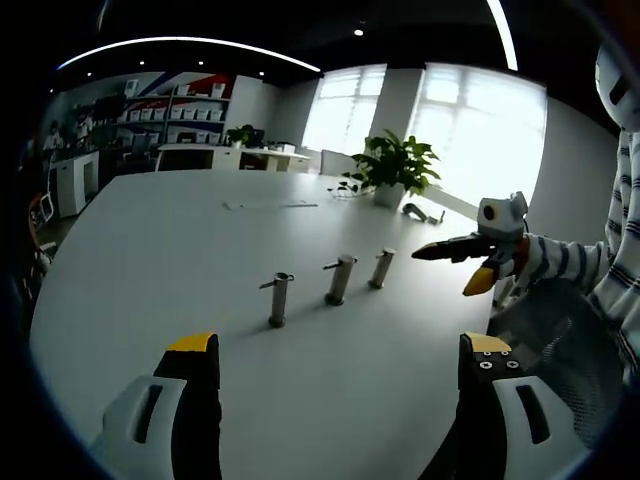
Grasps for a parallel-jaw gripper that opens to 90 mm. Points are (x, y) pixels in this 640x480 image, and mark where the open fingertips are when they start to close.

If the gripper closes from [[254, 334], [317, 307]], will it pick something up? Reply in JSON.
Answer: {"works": false, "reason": "misses"}

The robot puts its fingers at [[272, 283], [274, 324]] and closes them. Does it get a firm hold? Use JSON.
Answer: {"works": true}

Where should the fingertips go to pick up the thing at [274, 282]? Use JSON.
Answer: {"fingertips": [[239, 301], [302, 300]]}

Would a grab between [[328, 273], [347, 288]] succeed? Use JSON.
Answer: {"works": true}

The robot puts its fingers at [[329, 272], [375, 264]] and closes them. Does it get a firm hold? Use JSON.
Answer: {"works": false, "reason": "slips"}

